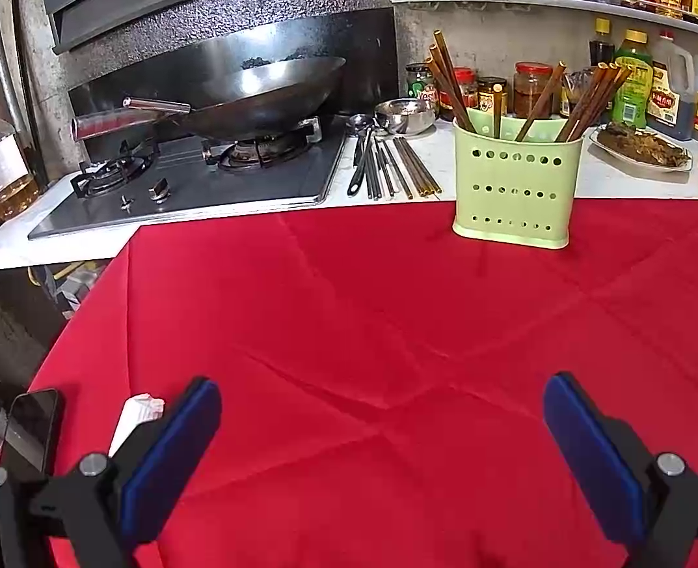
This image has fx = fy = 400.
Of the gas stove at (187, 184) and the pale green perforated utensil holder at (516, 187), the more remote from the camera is the gas stove.
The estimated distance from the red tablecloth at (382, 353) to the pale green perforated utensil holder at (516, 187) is 0.227 metres.
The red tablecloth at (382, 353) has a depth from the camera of 0.343 metres.
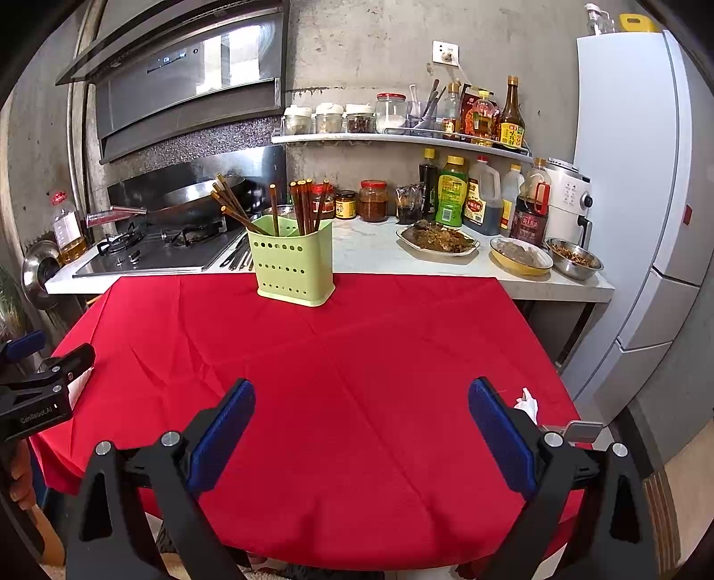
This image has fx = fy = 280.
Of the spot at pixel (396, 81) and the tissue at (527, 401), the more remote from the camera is the spot at pixel (396, 81).
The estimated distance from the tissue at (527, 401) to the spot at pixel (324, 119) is 0.817 metres.
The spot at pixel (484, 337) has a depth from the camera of 0.414 metres.
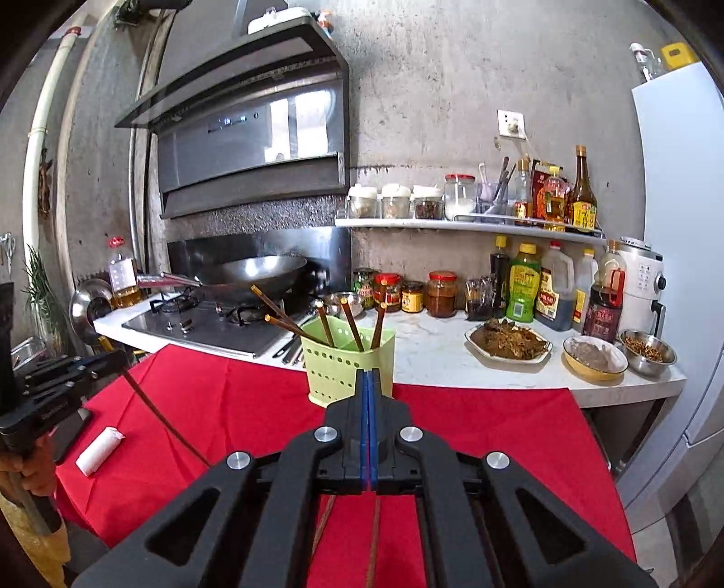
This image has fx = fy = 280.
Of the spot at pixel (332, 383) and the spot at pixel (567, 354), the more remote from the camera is the spot at pixel (567, 354).
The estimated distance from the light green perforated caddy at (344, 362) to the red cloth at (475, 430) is 0.232 metres.
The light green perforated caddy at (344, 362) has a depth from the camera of 0.395 metres.
